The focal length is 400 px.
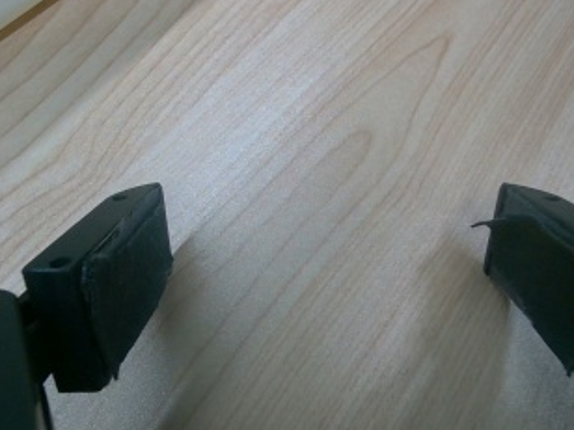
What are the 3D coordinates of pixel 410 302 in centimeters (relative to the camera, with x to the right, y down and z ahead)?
(3.0, 2.1, 9.6)

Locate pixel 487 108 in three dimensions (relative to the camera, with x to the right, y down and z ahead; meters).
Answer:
(0.060, -0.032, 0.119)

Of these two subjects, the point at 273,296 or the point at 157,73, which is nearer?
the point at 273,296

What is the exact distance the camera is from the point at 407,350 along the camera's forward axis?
0.299 ft

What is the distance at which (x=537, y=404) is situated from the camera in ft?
0.282

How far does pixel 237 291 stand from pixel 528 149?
0.090m

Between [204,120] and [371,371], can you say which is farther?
[204,120]

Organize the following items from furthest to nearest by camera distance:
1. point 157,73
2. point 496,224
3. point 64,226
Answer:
point 157,73 → point 64,226 → point 496,224

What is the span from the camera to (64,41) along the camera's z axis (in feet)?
0.440

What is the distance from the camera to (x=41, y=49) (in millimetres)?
133

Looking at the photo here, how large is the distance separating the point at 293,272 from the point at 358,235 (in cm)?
1.9

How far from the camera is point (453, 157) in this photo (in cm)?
11.3

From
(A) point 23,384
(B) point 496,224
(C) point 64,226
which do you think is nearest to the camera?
(A) point 23,384

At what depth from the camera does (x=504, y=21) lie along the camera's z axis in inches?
5.32

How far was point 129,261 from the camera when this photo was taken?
7.2 cm

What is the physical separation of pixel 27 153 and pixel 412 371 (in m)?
0.118

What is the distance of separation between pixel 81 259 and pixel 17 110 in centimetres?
8.8

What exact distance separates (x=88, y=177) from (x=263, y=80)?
5.9 cm

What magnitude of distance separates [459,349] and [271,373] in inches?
1.70

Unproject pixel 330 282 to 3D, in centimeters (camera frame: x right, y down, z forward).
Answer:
(1.1, 1.6, 9.8)

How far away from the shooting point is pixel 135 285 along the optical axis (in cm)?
7.4

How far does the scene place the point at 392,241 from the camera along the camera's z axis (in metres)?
0.102

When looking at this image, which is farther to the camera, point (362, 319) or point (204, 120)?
point (204, 120)
